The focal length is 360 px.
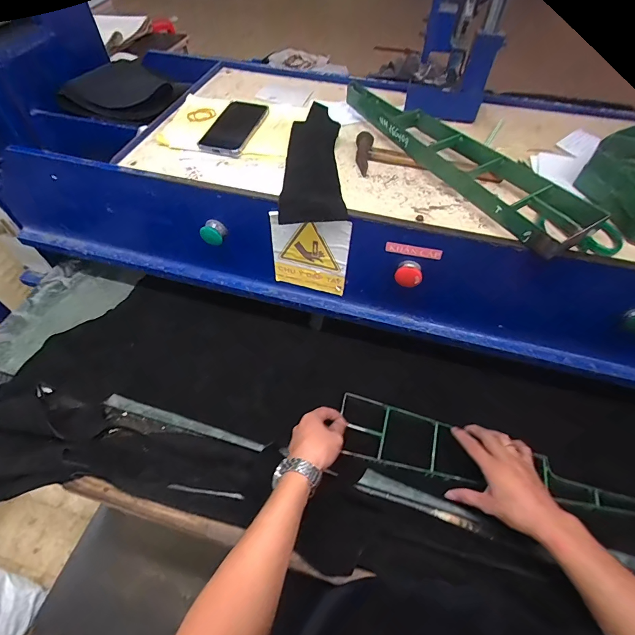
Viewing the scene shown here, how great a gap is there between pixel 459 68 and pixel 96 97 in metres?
0.676

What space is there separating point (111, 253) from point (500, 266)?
2.351 ft

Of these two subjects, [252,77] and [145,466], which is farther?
[252,77]

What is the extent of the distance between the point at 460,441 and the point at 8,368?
851 mm

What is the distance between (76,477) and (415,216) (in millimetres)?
676

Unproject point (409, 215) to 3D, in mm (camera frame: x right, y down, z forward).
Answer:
(134, -149, 529)

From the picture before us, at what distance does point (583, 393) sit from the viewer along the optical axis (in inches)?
25.51

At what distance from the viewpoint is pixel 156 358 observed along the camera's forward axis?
720 millimetres

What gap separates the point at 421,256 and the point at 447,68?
370 millimetres

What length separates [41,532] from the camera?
4.762 feet

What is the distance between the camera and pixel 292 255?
0.609 m

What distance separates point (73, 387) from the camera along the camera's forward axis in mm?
698

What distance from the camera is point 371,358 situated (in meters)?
0.772

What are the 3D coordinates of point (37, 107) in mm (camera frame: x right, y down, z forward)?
(-553, -414, 715)

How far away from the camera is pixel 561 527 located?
1.491 ft

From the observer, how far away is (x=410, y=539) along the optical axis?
1.758 ft

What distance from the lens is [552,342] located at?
0.590 m

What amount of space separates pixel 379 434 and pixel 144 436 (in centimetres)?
41.9

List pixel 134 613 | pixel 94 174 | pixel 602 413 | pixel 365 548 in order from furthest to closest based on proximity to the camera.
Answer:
pixel 134 613 → pixel 602 413 → pixel 94 174 → pixel 365 548

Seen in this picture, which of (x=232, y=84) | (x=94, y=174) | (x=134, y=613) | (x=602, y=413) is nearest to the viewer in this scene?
(x=94, y=174)

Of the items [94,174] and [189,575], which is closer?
[94,174]

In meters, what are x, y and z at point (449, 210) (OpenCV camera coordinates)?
(0.196, -0.159, 0.537)

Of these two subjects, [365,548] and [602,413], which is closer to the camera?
[365,548]
